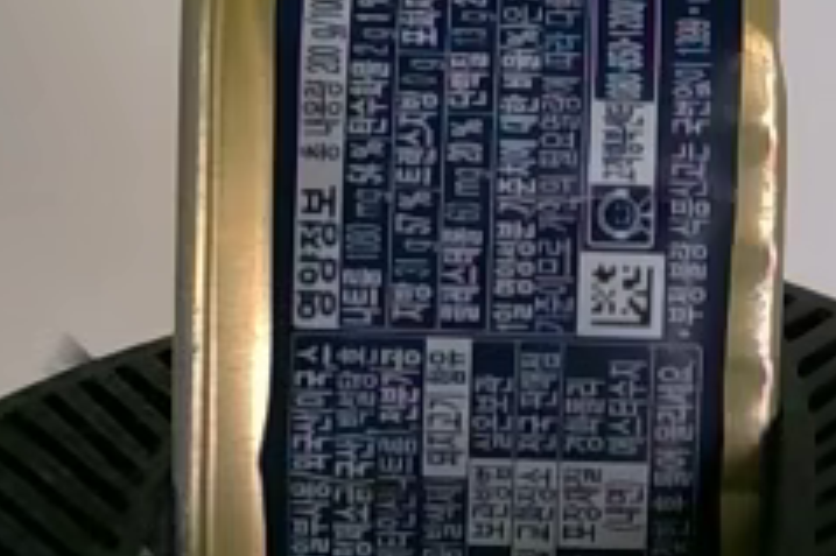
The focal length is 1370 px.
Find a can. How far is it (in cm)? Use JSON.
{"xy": [487, 127], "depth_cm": 10.5}
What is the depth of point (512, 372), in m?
0.105
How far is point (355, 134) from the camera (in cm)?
10.4
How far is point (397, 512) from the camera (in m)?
0.105
